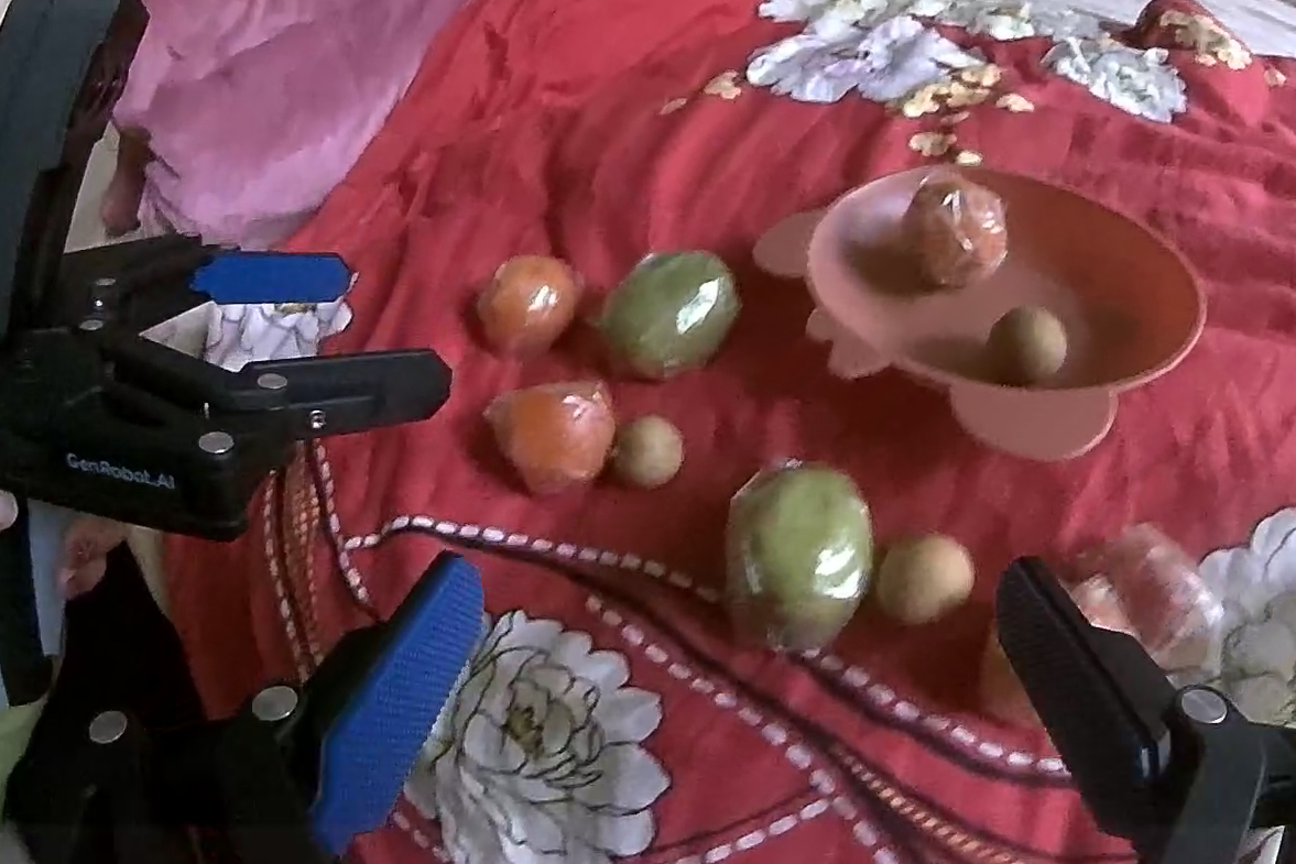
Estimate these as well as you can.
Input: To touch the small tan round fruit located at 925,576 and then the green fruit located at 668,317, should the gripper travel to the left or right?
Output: left
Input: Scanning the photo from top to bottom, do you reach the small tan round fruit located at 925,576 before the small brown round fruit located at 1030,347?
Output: no
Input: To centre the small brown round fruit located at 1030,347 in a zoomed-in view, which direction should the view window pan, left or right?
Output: right
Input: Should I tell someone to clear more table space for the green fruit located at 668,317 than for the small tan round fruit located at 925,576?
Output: yes
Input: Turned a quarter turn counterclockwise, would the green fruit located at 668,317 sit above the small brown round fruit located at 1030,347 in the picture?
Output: no
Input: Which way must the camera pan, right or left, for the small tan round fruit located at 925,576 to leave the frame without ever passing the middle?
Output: left
